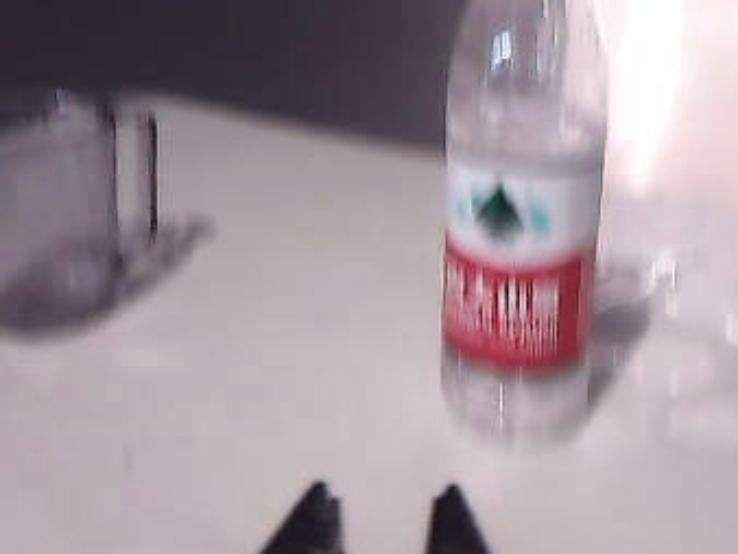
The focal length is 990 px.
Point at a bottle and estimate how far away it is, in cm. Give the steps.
Pixel: (527, 75)
Opposite edges: (447, 158), (600, 161)
Span in the image = √((600 − 447)² + (161 − 158)²) = 153 px
Actual span ≈ 5.9 cm
Depth = focal length × actual span ÷ span in the image = 990 × 5.9 ÷ 153 = 38.2 cm
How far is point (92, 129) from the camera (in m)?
0.486
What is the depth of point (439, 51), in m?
2.290
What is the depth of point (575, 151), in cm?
37.3
